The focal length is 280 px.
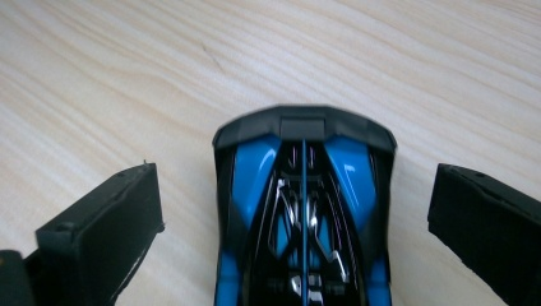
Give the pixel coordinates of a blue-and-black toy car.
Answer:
(305,216)

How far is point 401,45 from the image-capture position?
154mm

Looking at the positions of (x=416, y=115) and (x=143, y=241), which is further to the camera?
(x=416, y=115)

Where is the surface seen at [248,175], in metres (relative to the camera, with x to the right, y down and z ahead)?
(-0.006, 0.007, 0.085)

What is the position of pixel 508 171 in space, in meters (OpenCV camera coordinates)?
(0.115, 0.009, 0.132)

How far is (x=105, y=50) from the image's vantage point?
0.161 meters

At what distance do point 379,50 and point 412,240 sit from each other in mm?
101

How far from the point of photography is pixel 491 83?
0.146 meters

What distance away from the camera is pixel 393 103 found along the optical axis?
0.474 feet

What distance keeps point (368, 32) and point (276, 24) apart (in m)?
0.053

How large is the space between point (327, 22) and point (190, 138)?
10.3cm

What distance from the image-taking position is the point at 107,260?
0.062 meters

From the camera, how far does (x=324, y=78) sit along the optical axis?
0.493 ft

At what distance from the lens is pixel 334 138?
0.100m

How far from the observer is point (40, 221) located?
0.435ft

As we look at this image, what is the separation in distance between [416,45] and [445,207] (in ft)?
0.356

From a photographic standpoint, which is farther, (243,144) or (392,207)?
(392,207)

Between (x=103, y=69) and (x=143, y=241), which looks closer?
(x=143, y=241)
